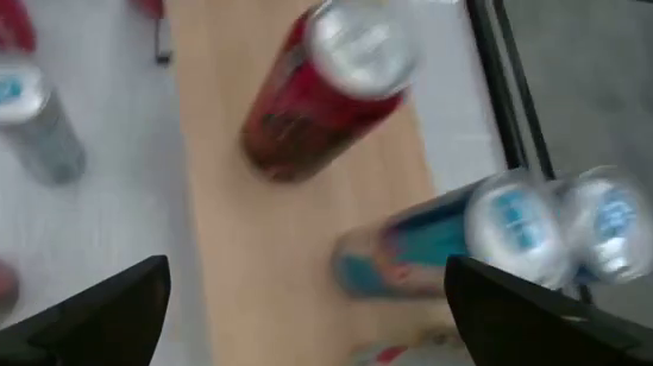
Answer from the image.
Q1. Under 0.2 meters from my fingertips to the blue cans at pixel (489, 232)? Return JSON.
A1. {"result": true}

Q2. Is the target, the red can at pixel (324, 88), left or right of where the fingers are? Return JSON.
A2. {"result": "right"}

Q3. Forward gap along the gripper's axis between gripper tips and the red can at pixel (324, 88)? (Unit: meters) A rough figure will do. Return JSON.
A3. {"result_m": 0.09}

